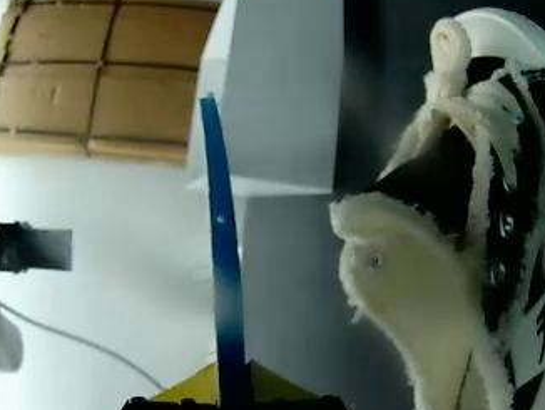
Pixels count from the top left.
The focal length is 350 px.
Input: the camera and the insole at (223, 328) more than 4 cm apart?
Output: yes
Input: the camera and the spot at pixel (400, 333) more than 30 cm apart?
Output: no
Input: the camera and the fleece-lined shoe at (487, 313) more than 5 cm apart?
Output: yes
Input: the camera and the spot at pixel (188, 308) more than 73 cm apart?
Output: yes
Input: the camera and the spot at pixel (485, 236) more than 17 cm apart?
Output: no
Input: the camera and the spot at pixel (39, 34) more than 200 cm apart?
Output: no
